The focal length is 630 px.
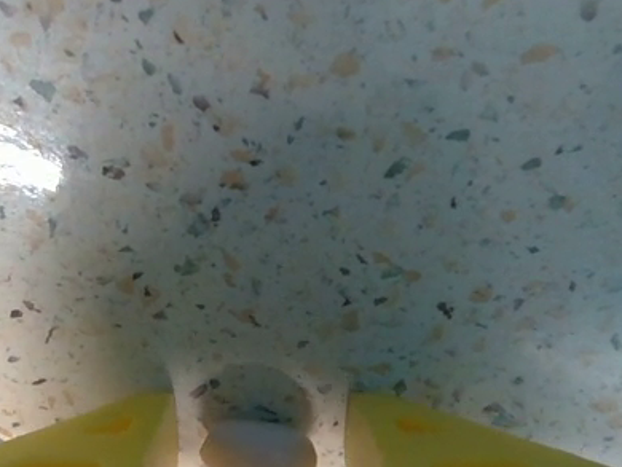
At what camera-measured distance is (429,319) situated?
8.8 cm

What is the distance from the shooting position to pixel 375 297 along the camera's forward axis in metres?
0.085

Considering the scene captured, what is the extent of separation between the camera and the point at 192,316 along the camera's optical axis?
3.34 inches

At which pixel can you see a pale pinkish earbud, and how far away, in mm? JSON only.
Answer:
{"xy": [257, 464], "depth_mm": 86}

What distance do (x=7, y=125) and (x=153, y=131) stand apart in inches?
0.69

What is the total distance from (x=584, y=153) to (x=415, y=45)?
0.025 m

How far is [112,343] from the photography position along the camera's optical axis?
0.283 feet

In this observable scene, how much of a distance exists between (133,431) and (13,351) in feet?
0.077

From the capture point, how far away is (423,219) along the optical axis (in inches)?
3.15

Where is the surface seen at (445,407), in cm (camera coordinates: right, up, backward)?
(2.0, -2.5, -9.5)

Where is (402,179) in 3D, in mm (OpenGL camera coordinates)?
(11, 7, -77)

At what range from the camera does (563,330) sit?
0.090 metres

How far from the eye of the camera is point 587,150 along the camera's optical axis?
77mm

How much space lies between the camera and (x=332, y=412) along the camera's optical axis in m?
0.094

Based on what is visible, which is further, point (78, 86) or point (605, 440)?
point (605, 440)
